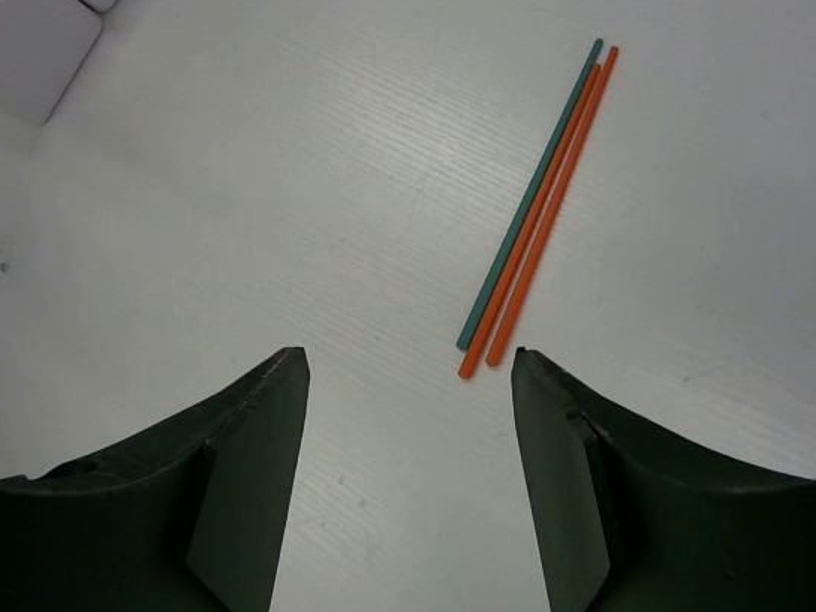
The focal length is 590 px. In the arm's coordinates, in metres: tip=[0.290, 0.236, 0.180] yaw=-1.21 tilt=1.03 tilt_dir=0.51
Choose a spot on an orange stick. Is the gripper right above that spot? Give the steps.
Orange stick: at (476, 347)
Spot straight below the gripper: (490, 368)
Error right in the picture ≈ -0.007 m
Error up in the picture ≈ 0.011 m
Picture right, in the arm's axes = (cos(yaw), sin(yaw)) = (cos(-1.21), sin(-1.21)) = (0.353, -0.936)
Picture up, in the arm's axes = (-sin(yaw), cos(yaw)) = (0.936, 0.353)
Move = error right × picture right + error up × picture up = -0.007 × (0.353, -0.936) + 0.011 × (0.936, 0.353) = (0.008, 0.010) m
Target = tip + move = (0.290, 0.236) + (0.008, 0.010) = (0.298, 0.246) m
Distance to move = √(0.008² + 0.010²) = 0.013 m
Lined up (within 0.02 m)? 0.013 < 0.02, so yes
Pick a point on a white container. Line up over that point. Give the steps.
White container: at (14, 38)
Spot straight below the gripper: (490, 368)
Error right in the picture ≈ -0.286 m
Error up in the picture ≈ 0.207 m
Picture right, in the arm's axes = (cos(yaw), sin(yaw)) = (cos(-1.21), sin(-1.21)) = (0.353, -0.936)
Picture up, in the arm's axes = (-sin(yaw), cos(yaw)) = (0.936, 0.353)
Move = error right × picture right + error up × picture up = -0.286 × (0.353, -0.936) + 0.207 × (0.936, 0.353) = (0.093, 0.341) m
Target = tip + move = (0.290, 0.236) + (0.093, 0.341) = (0.383, 0.577) m
Distance to move = √(0.093² + 0.341²) = 0.353 m
Lined up already (within 0.02 m)? 0.353 ≥ 0.02, so no
